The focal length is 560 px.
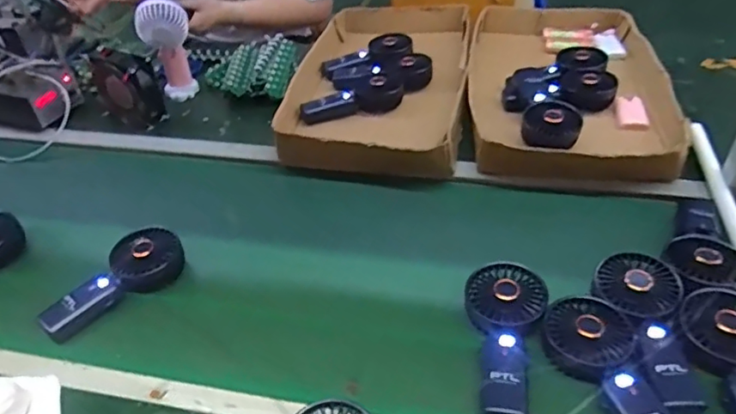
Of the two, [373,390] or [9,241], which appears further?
[9,241]

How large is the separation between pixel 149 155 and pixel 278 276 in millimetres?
349

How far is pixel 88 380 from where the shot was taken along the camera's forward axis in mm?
585

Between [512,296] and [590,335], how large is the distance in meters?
0.09

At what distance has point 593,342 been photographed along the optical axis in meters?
0.57

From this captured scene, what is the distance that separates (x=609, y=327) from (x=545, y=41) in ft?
2.31

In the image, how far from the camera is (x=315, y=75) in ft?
3.45

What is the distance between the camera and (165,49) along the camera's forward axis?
0.98 meters

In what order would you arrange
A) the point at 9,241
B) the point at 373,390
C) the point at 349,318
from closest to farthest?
the point at 373,390 → the point at 349,318 → the point at 9,241

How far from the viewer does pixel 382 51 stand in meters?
1.07

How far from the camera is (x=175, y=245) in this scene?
0.70 meters

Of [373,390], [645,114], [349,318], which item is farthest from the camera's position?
[645,114]

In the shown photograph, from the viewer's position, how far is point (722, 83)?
976mm

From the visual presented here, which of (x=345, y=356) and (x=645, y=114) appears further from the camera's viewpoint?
(x=645, y=114)

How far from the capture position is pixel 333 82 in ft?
3.45

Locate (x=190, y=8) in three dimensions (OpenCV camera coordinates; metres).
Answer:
(-0.377, -0.419, 1.193)

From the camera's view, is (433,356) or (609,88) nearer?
(433,356)

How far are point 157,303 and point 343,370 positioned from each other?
250mm

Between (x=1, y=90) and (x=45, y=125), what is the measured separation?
0.08m

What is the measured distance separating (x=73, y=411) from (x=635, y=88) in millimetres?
933

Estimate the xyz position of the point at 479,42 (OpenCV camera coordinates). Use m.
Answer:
(0.216, -0.320, 1.119)

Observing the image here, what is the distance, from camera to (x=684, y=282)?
60.8 centimetres

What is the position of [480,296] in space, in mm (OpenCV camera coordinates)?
(123, 99, 621)
